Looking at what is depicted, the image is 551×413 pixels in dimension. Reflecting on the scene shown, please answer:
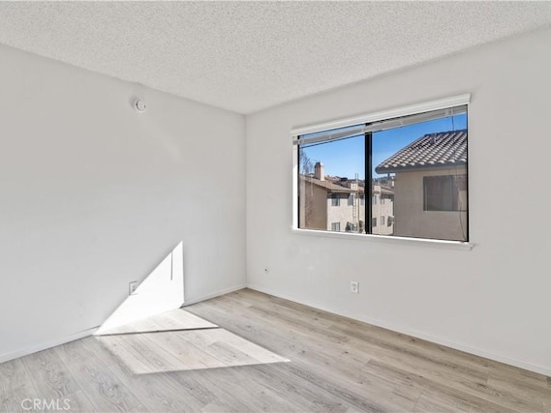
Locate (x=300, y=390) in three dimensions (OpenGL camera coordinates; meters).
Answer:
(0.16, -1.22, -2.00)

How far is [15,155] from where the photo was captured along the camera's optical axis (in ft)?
7.37

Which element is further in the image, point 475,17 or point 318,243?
point 318,243

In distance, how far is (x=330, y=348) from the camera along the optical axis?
2.53 meters

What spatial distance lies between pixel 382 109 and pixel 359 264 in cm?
153

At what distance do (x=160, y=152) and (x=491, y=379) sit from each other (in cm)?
341

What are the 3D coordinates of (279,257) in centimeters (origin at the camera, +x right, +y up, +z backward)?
(4, -65, -380)

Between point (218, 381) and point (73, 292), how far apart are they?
153 centimetres

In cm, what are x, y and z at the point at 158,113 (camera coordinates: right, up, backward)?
(-126, 99, -316)

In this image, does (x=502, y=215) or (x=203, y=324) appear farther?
(x=203, y=324)

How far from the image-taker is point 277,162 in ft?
12.4

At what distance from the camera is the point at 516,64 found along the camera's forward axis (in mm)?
2267

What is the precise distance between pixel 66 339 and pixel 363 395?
2.43 m

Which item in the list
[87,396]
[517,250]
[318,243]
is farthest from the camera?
[318,243]

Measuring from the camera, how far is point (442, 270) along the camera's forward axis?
260cm

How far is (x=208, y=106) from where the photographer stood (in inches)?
145

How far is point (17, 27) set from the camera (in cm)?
198

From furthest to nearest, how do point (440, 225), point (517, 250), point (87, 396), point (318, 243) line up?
point (318, 243)
point (440, 225)
point (517, 250)
point (87, 396)

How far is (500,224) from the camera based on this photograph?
234 centimetres

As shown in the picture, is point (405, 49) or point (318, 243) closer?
point (405, 49)

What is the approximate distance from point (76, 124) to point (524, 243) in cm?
369

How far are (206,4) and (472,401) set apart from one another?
9.58 ft

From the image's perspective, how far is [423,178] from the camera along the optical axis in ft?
9.12
